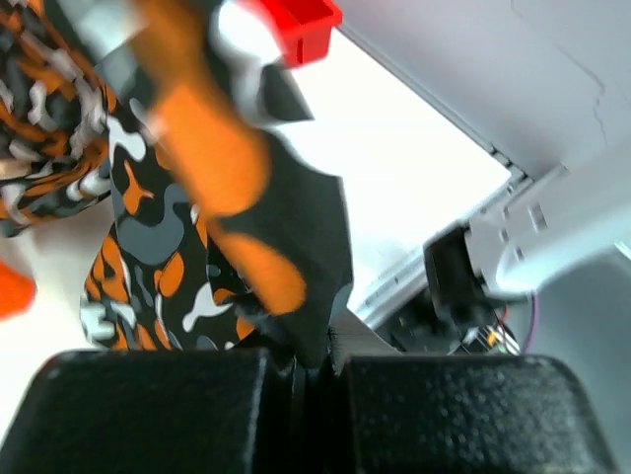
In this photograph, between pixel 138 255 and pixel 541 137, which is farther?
pixel 541 137

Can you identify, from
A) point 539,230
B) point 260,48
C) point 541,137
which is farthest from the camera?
point 541,137

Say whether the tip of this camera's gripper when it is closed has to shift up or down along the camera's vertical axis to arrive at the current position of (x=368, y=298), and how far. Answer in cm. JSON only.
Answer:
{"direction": "down", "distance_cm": 5.5}

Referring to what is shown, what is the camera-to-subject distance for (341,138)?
1.883 feet

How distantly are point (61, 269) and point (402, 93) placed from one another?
555 millimetres

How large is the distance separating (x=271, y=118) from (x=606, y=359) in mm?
532

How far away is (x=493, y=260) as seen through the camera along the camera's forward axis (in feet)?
0.97

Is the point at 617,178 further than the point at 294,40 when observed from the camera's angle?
No

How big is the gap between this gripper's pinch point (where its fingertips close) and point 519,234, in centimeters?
20.3

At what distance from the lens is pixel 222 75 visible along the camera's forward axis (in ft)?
0.27

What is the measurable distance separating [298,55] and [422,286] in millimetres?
423

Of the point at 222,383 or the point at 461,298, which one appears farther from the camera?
the point at 461,298

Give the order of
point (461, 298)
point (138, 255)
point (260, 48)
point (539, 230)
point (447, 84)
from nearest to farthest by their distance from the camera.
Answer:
1. point (260, 48)
2. point (138, 255)
3. point (539, 230)
4. point (461, 298)
5. point (447, 84)

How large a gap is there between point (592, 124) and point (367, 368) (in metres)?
0.61

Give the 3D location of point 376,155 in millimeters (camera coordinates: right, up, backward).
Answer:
(90, 119, -562)

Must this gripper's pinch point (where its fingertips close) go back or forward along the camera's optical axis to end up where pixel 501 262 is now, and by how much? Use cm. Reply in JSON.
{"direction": "forward", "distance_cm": 14.1}

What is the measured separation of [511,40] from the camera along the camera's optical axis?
525 millimetres

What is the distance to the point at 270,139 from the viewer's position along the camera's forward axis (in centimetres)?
8.2

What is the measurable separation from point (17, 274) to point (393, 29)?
2.205 ft

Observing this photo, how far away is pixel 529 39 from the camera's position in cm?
50.4

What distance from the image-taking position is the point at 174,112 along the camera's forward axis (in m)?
0.08

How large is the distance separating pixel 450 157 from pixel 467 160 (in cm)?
2.7

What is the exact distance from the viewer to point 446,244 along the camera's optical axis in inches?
13.66

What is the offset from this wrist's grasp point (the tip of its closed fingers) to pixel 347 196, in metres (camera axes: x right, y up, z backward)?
(0.046, 0.073, -0.375)

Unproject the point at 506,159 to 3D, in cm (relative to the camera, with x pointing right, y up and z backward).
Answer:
(30.4, 12.2, -60.2)

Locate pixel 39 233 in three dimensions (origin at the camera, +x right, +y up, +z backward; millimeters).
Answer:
(-341, 4, -473)

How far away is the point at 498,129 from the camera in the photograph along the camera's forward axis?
611 millimetres
